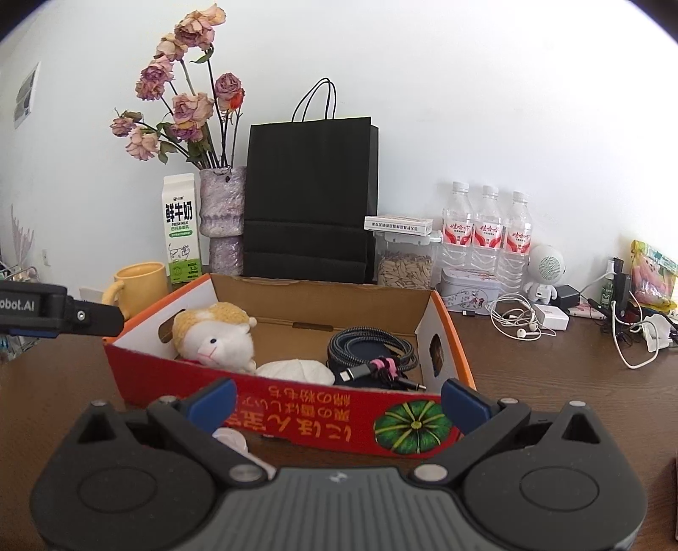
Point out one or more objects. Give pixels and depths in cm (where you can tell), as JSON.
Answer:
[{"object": "yellow-and-white plush toy", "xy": [216, 334], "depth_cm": 29.6}, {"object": "seed jar", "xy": [404, 263], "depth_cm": 53.6}, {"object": "dark pouch", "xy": [368, 352]}, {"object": "orange-red cardboard box", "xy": [456, 339], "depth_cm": 27.5}]

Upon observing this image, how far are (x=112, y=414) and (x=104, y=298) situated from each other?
0.422 m

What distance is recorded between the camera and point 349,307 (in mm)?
427

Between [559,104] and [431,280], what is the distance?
19.49 inches

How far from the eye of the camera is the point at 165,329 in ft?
1.083

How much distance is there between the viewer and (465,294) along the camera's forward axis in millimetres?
508

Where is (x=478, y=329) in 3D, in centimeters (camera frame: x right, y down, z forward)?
(21.7, 3.6, 46.0)

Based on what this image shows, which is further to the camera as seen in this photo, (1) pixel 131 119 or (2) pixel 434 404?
(1) pixel 131 119

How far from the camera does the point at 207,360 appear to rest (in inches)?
10.89

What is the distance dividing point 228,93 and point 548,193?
0.645m

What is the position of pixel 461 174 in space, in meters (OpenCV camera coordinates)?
(0.243, -0.263, 0.558)

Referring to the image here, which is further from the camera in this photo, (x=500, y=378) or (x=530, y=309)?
(x=530, y=309)

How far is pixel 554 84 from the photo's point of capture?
421 mm

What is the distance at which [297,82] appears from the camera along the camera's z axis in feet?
1.854

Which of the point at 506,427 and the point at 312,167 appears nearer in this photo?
the point at 506,427

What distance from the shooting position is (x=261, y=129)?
53.1 cm

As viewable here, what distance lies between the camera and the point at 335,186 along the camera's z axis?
0.527m

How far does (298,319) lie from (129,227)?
766 millimetres
